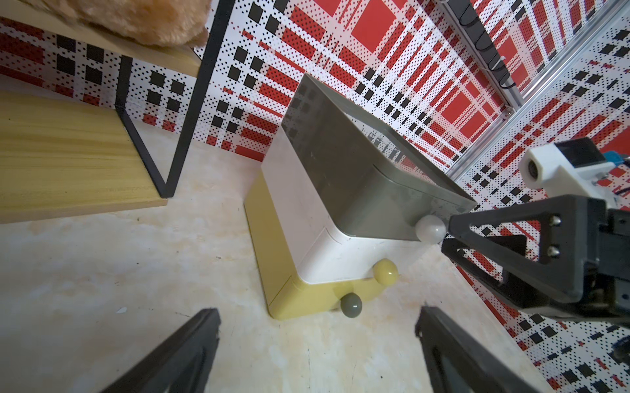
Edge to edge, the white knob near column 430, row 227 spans 3cm.
